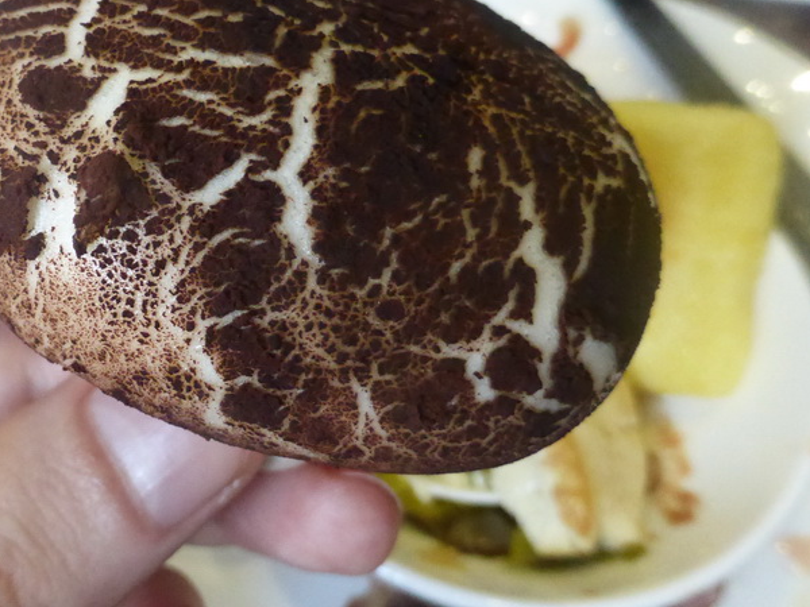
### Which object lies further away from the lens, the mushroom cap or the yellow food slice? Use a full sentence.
From the camera's viewpoint, the farther of the mushroom cap and the yellow food slice is the yellow food slice.

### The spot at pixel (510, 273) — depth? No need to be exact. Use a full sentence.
The camera sees the spot at pixel (510, 273) at a depth of 11 cm.

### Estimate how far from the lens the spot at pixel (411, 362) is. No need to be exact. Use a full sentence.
The range from the camera to the spot at pixel (411, 362) is 11 cm.

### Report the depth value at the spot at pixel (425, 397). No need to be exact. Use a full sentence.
The spot at pixel (425, 397) lies at roughly 11 cm from the camera.

